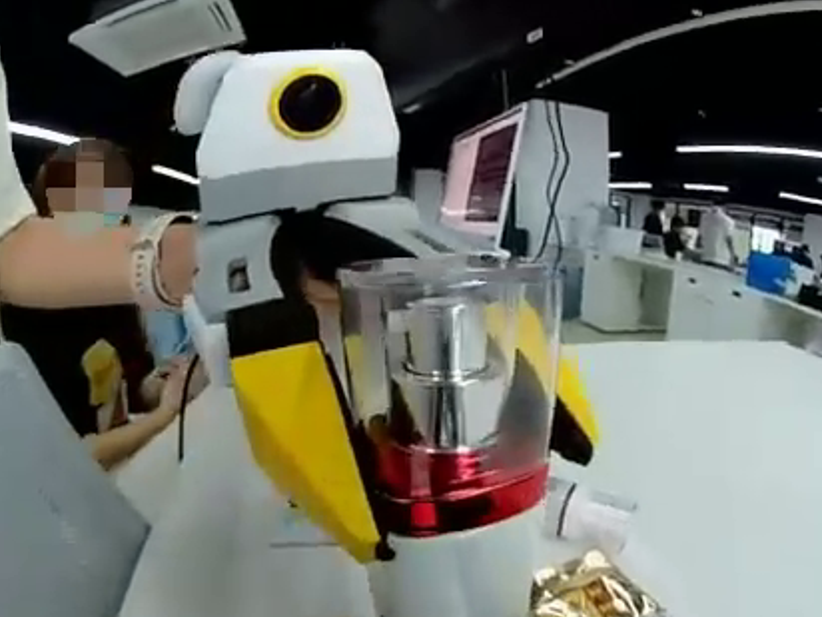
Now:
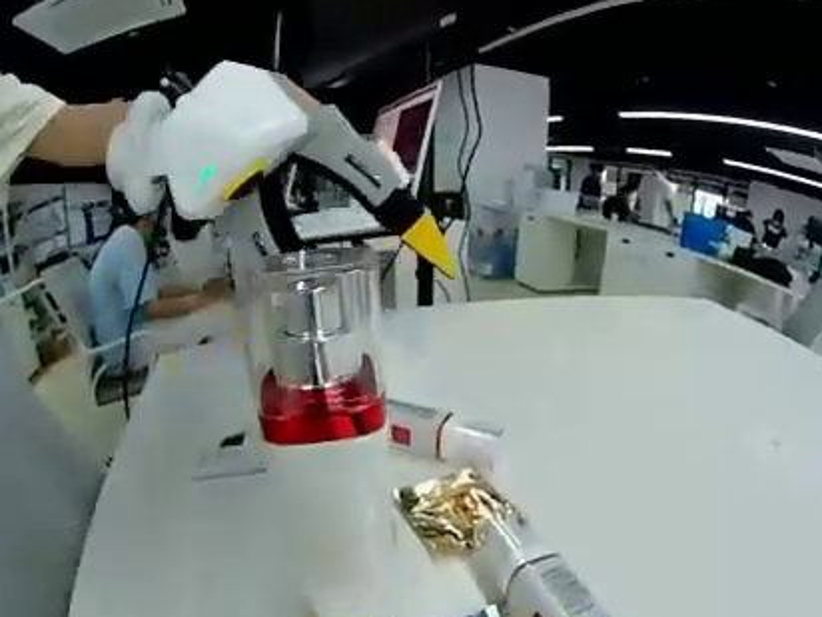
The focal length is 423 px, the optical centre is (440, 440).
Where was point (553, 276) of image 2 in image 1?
[619, 316]
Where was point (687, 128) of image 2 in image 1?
[743, 161]
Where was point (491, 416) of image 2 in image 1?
[616, 486]
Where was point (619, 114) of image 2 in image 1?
[677, 149]
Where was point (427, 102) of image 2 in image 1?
[511, 127]
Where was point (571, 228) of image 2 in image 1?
[637, 267]
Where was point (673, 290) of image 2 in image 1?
[744, 332]
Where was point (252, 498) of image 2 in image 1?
[333, 579]
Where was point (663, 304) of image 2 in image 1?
[748, 349]
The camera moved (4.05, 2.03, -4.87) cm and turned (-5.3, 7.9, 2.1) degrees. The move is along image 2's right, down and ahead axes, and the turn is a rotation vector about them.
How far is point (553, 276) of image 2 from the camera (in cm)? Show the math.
Match in image 1: (619, 316)
Lens distortion: too large to triangulate
Depth by eye ≈ 335.5 cm
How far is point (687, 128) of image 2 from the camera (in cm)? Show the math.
Match in image 1: (743, 161)
Lens distortion: too large to triangulate
Depth by eye ≈ 345.4 cm
